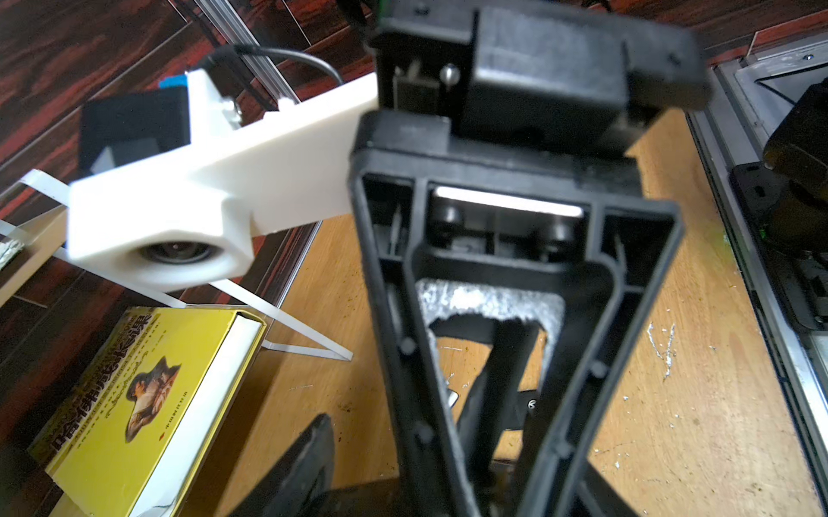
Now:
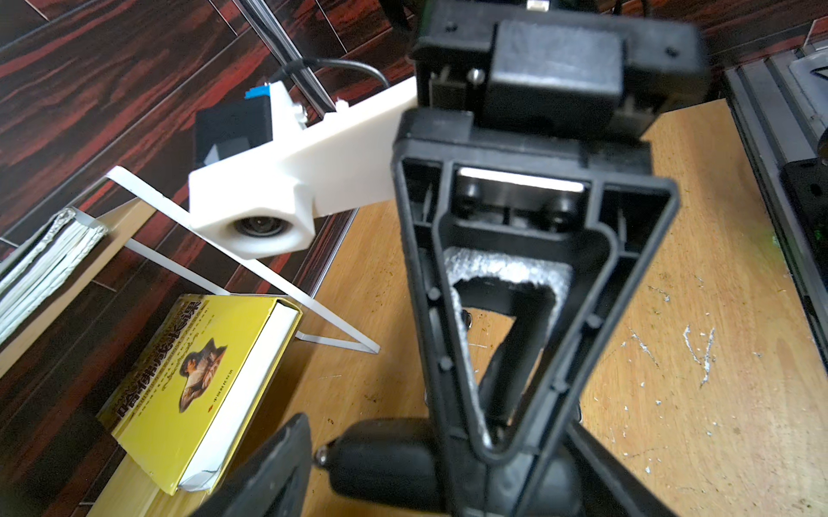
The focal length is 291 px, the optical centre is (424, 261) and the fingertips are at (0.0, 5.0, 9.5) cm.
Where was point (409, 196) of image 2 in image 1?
[372, 221]
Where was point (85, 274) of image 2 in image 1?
[1, 293]
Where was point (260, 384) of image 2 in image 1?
[220, 404]
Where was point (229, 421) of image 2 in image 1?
[184, 449]
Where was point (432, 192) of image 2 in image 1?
[402, 216]
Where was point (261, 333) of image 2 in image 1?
[220, 349]
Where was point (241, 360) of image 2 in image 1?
[197, 381]
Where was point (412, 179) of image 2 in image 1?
[375, 201]
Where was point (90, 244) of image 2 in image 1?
[2, 261]
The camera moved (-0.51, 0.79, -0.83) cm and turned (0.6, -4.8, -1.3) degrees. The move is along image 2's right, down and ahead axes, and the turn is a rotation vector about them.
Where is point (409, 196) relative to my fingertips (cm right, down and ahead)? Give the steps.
Match in image 1: (372, 221)
Lens distortion: small
Without the rotation = (372, 221) rotated by (-0.6, 4.8, 1.3) degrees = (398, 224)
Shift in y = 224 - 196 = 28 px
Pixels from centre = 224 - 261 = -37 px
Depth = (focal length * move down - pixels from centre * move ahead) / shift = (291 * 0.79 - (-37) * (-0.83)) / 28 = (229.89 - 30.71) / 28 = 199.18 / 28 = 7.1 cm
Right of the camera = (x - centre x) * depth / focal length = (409 - 424) * 7.1 / 291 = -0.4 cm
Down from the camera = (y - centre y) * depth / focal length = (196 - 261) * 7.1 / 291 = -1.6 cm
Offset = (right, down, depth) - fingertips = (-0.4, -1.6, 7.1) - (0.0, 5.0, 9.5) = (-0.4, -6.6, -2.4) cm
Would the fingertips close on that exact spot? no
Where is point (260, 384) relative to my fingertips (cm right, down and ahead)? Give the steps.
Match in image 1: (220, 404)
Lens distortion: small, but non-square pixels can throw off triangulation
Depth: about 29.0 cm
Right of the camera: about -16.4 cm
Down from the camera: about 11.6 cm
Offset = (right, down, depth) - fingertips = (-16.4, 11.6, 29.0) - (0.0, 5.0, 9.5) = (-16.4, 6.6, 19.5) cm
Would the fingertips close on that exact spot? no
